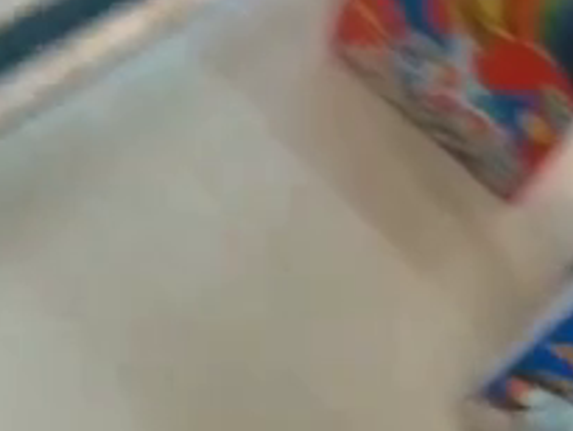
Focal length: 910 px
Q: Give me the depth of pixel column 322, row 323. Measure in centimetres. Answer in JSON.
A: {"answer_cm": 23.8}
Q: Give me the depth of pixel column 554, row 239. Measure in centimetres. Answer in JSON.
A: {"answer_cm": 26.0}
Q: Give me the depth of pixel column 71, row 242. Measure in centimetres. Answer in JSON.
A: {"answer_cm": 23.8}
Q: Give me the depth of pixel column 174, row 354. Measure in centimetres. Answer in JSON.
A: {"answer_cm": 22.8}
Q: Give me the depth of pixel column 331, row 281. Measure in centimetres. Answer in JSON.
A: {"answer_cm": 24.4}
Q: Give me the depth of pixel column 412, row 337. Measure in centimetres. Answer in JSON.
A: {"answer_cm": 24.0}
